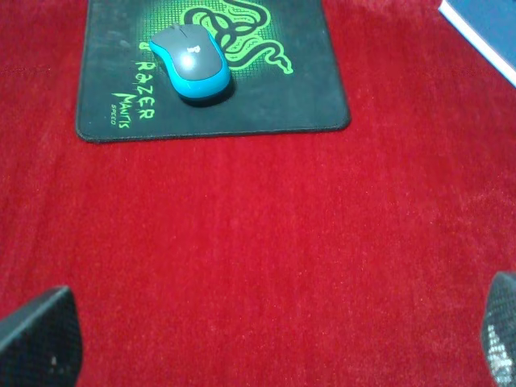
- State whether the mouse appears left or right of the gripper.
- Relative to the gripper, the mouse is on the left.
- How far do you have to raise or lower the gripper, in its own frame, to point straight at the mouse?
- Aligning the fingers with the mouse, as seen in the wrist camera, takes a vertical move of 2.0 cm up.
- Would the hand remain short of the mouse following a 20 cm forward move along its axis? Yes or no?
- Yes
